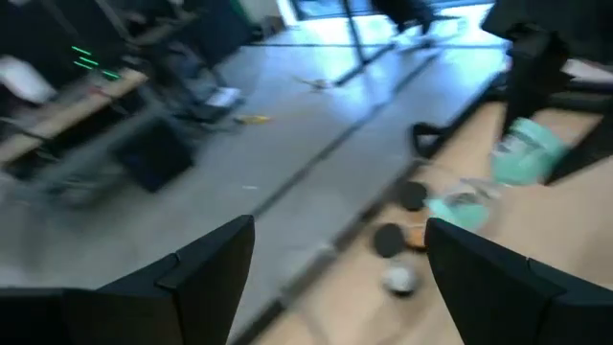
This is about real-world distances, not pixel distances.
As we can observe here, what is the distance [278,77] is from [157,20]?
1.340 m

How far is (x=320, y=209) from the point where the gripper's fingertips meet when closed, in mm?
1710

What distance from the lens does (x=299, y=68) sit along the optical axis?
3.572 meters

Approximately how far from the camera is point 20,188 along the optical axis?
229.7 centimetres

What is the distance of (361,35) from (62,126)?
2984 mm

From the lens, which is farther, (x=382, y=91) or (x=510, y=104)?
(x=382, y=91)

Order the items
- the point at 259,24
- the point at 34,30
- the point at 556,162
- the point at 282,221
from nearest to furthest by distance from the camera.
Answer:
the point at 556,162 < the point at 282,221 < the point at 34,30 < the point at 259,24

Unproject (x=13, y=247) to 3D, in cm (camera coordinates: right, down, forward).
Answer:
(-264.5, 64.5, 274.7)

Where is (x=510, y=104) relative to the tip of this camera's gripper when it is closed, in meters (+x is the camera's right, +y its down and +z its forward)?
(0.148, -0.075, 0.133)

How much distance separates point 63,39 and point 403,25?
282.0 cm

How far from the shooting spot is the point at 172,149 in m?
2.601

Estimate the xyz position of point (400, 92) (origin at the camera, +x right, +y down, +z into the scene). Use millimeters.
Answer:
(721, -656, 2441)

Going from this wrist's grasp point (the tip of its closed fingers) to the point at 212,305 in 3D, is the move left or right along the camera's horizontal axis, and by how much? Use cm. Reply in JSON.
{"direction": "left", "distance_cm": 3.4}

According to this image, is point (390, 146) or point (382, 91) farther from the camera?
point (382, 91)

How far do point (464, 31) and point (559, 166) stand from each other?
314.2 cm

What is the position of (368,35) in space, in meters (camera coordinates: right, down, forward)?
(0.662, -1.572, 3.475)

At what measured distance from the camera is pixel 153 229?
7.280 ft

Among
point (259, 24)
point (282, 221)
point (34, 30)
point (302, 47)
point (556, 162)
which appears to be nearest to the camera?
point (556, 162)

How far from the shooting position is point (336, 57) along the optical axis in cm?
340.7

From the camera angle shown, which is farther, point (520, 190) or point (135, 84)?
point (135, 84)

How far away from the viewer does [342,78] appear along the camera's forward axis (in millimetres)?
2988

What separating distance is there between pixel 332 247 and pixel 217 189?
1968 millimetres

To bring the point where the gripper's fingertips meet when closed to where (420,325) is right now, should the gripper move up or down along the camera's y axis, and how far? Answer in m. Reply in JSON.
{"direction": "down", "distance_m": 0.161}

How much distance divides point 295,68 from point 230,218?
223.2cm

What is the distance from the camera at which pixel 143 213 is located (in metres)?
2.438

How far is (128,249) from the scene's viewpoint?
2135 mm

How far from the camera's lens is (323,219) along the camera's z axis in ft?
5.718
